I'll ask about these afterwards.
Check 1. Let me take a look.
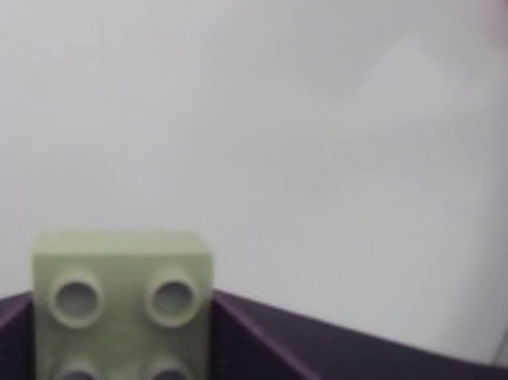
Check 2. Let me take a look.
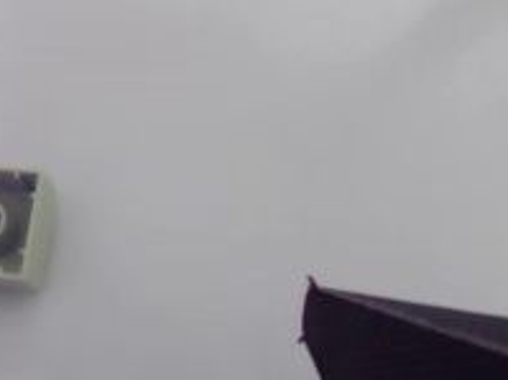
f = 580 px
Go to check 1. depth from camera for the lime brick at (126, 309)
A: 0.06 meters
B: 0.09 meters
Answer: B
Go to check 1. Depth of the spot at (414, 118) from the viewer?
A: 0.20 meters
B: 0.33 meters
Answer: A
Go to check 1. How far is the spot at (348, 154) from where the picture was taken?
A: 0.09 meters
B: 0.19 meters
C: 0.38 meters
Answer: B
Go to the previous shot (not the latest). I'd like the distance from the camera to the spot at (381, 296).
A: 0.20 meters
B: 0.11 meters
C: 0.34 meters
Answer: A
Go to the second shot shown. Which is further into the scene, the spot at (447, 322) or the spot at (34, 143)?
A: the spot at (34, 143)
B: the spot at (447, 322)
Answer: A
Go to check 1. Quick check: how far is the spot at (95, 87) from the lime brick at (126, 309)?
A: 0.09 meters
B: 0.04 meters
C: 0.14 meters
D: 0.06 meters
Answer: A
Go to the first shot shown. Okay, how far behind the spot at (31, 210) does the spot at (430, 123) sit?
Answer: 0.04 meters
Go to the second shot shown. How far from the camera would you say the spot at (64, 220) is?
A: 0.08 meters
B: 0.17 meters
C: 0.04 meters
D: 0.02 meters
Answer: B
